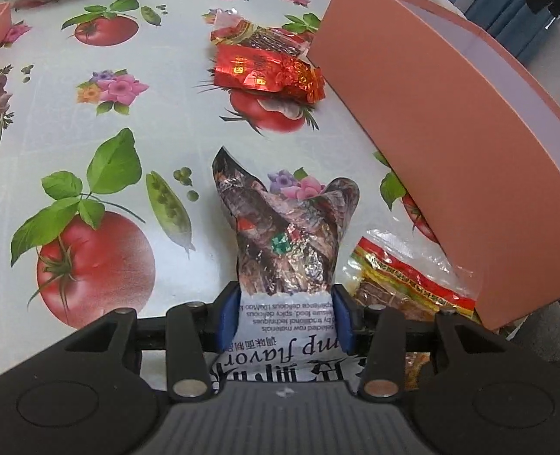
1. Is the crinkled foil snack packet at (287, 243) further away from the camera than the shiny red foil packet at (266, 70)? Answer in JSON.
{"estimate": false}
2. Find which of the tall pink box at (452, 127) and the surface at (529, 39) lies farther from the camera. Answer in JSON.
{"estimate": "surface at (529, 39)"}
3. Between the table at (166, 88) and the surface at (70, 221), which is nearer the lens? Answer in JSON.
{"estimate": "surface at (70, 221)"}
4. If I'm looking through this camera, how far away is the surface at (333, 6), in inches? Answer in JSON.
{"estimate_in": 10}
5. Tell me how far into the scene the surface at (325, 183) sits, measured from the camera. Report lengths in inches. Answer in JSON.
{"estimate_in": 9}
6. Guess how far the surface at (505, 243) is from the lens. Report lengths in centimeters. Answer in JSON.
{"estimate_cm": 18}
